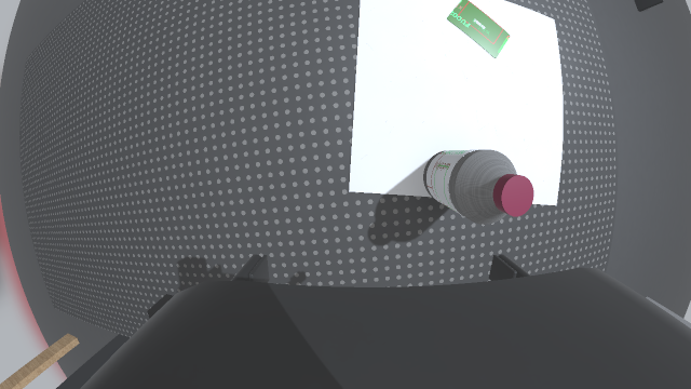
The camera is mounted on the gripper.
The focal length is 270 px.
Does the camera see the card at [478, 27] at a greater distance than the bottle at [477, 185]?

yep

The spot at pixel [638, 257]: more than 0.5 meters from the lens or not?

yep

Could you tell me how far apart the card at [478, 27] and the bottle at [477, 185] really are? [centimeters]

25.3

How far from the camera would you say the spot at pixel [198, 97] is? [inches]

12.4

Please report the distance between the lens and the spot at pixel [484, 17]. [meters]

0.282

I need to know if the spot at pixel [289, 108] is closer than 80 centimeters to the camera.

yep

